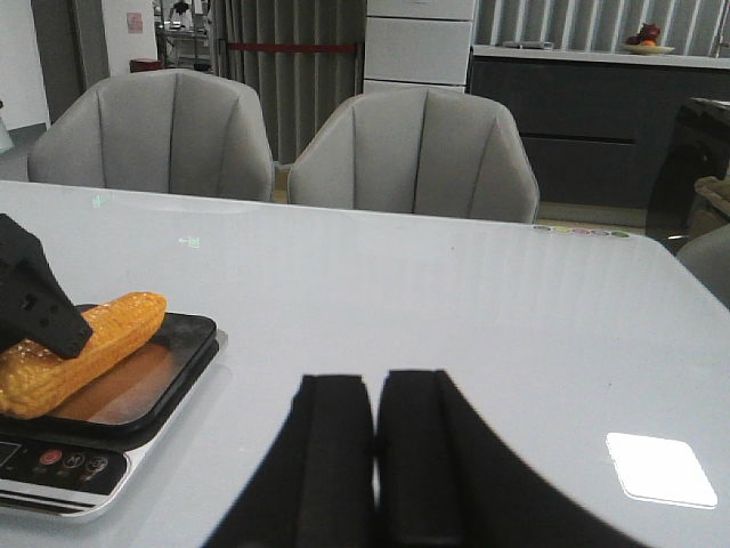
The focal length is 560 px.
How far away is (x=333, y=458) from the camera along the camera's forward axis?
88 millimetres

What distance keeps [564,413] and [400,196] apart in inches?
30.62

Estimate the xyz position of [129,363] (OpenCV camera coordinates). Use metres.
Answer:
(-0.165, 0.073, 0.403)

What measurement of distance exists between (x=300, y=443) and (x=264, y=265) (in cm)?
59.0

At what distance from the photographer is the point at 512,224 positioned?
850 millimetres

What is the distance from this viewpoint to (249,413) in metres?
0.412

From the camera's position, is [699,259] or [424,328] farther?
[699,259]

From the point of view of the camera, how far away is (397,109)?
3.794 ft

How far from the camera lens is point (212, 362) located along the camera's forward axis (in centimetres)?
44.2

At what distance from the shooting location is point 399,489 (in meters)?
0.083

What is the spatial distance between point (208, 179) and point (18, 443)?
89.1 centimetres

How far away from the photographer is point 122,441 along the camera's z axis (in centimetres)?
34.6

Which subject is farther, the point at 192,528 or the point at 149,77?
the point at 149,77

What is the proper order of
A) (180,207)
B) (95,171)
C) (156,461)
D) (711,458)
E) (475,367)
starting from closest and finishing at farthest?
1. (156,461)
2. (711,458)
3. (475,367)
4. (180,207)
5. (95,171)

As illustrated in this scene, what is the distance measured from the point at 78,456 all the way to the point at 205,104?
0.962m

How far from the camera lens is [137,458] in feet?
1.101

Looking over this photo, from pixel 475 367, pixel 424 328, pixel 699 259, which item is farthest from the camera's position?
pixel 699 259

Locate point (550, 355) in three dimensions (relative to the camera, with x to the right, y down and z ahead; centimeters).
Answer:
(17.1, 8.6, 51.1)

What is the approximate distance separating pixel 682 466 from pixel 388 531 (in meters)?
0.391

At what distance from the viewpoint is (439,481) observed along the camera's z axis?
8.5 cm

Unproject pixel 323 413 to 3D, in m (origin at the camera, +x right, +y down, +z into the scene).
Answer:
(-0.007, 0.027, 0.101)

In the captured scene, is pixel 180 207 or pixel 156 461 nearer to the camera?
pixel 156 461
